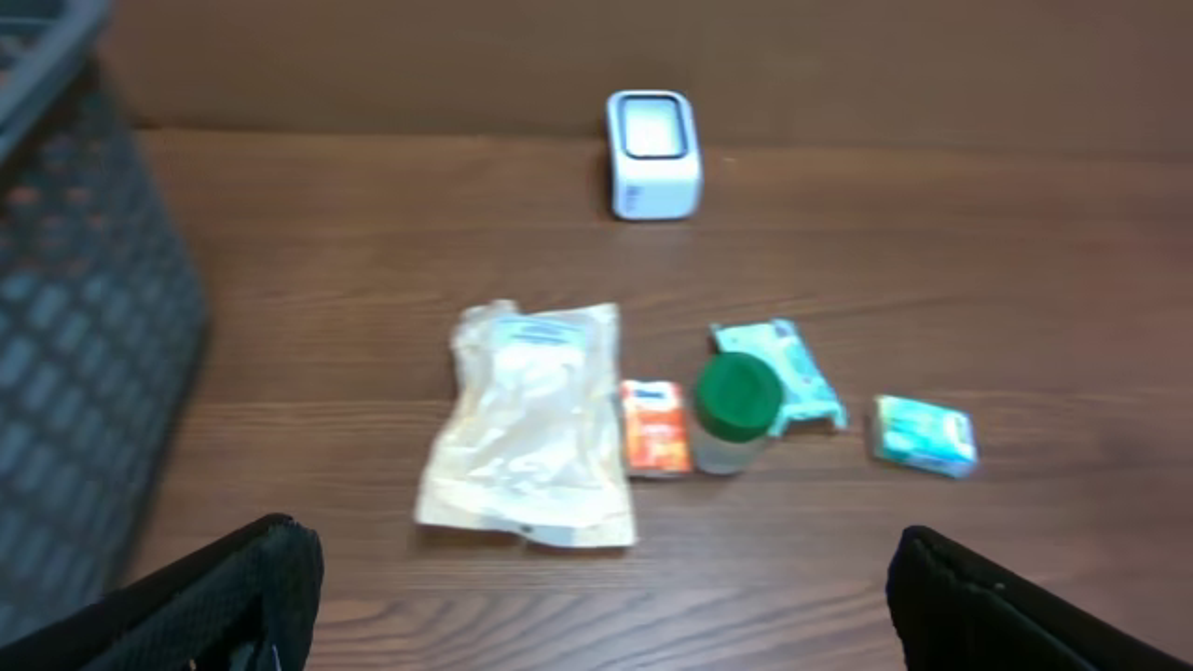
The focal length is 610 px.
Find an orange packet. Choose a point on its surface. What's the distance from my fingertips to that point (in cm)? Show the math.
Where the fingertips would meet: pixel (592, 551), depth ≈ 9.5 cm
Orange packet: pixel (653, 399), depth ≈ 49.5 cm
Forward = object depth - fingertip depth = 49.5 - 9.5 = 40.0 cm
Right of the fingertips ≈ 4.6 cm
Down from the fingertips ≈ 1.7 cm
Straight-line distance = √(forward² + right² + down²) = √(40.0² + 4.6² + 1.7²) = 40.3 cm
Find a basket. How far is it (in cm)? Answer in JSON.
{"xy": [101, 297], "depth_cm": 36.3}
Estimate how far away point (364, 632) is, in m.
0.41
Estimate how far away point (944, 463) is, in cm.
49.3
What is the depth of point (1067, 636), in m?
0.06
